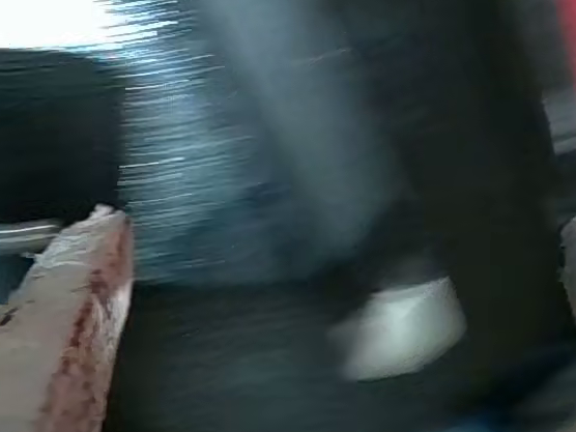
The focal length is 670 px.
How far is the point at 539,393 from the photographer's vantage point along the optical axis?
243 millimetres

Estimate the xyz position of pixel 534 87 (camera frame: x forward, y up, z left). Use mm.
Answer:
(221, 41, -80)

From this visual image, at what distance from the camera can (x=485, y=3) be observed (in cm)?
21.1

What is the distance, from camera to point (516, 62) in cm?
21.7

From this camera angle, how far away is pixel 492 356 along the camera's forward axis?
0.237 meters

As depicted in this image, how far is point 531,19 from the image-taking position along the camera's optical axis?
0.707ft

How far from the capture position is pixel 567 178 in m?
0.230

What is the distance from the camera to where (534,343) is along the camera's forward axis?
9.43 inches

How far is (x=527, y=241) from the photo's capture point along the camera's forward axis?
23.1cm

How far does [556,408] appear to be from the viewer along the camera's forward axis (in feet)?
0.795
